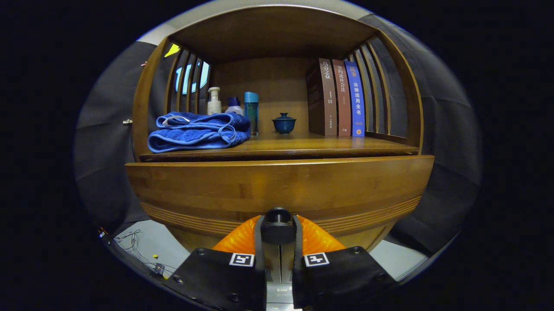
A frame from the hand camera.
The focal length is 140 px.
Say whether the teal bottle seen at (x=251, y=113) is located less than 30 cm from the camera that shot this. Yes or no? no
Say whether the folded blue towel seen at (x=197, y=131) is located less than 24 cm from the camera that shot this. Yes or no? yes
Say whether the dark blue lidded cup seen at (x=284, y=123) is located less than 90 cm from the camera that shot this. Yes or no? yes
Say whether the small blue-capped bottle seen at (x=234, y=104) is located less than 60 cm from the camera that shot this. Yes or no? yes
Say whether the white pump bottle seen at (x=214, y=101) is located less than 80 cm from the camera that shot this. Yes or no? yes
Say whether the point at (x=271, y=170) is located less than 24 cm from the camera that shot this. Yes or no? yes
